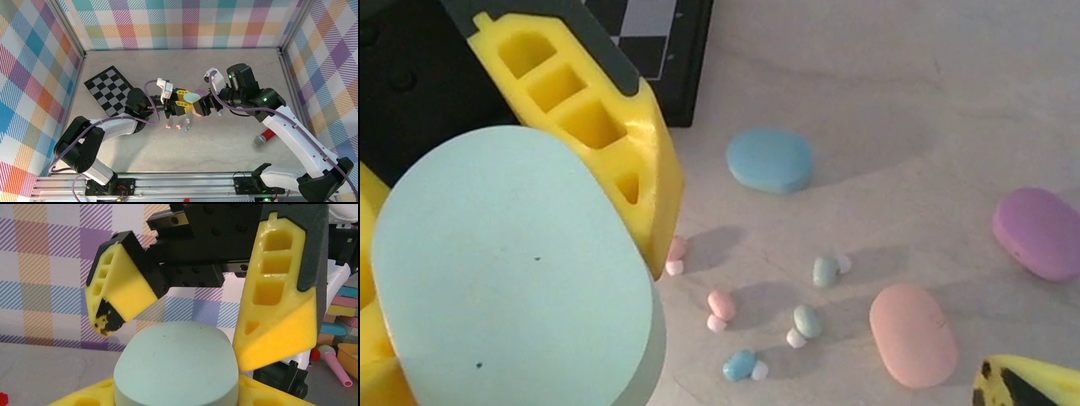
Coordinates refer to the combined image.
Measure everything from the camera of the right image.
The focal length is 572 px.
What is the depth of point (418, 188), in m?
0.100
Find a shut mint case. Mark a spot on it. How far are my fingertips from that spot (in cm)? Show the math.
Where the fingertips would meet: pixel (699, 387), depth: about 9.3 cm
Shut mint case: pixel (515, 287), depth: about 8.9 cm
Forward = object depth - fingertip depth = 8.9 - 9.3 = -0.4 cm
Right of the fingertips: about -2.9 cm
Down from the fingertips: about -1.7 cm
Straight-line distance = sqrt(forward^2 + right^2 + down^2) = sqrt((-0.4)^2 + (-2.9)^2 + (-1.7)^2) = 3.4 cm
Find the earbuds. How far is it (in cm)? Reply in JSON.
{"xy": [809, 320], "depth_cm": 35.8}
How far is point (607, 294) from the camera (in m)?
0.087
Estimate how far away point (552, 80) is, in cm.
12.1
